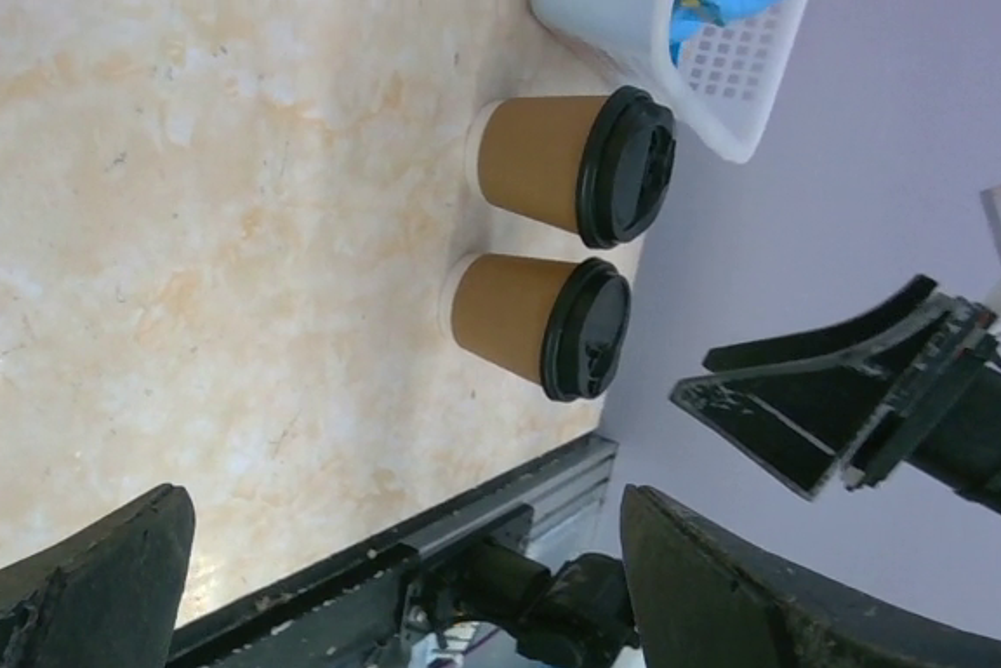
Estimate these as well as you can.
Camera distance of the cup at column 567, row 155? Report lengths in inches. 16.0 in
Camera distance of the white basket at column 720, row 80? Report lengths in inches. 22.9 in
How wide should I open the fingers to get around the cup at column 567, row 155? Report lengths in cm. 7.8 cm
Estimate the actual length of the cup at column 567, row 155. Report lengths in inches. 4.6 in
